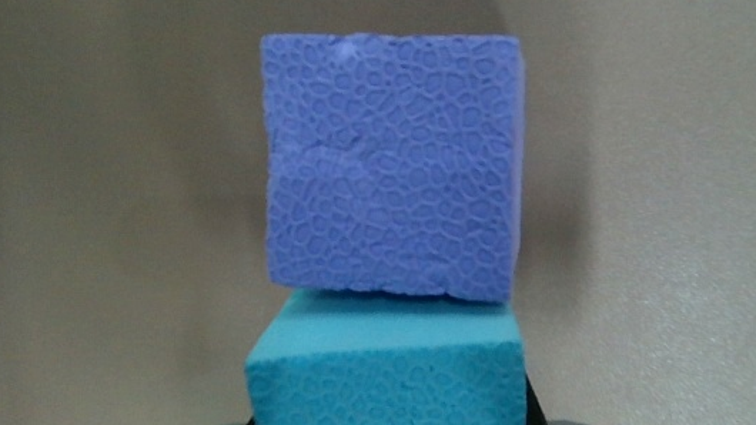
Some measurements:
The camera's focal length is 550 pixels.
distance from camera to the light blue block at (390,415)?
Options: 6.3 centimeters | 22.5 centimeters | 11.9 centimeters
11.9 centimeters
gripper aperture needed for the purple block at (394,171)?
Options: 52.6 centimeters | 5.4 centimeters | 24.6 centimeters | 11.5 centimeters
5.4 centimeters
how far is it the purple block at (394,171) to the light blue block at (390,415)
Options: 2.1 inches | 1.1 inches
2.1 inches
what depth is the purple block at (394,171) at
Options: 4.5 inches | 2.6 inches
4.5 inches
